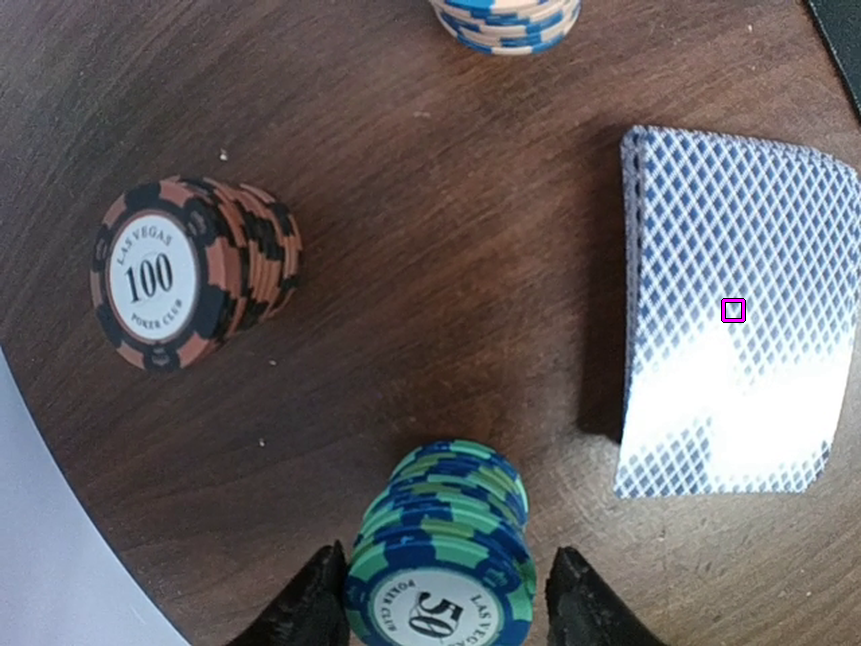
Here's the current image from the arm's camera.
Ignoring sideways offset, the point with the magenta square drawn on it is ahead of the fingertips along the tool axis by 21 mm.
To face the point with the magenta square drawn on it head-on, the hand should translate 65 mm right and 55 mm up.
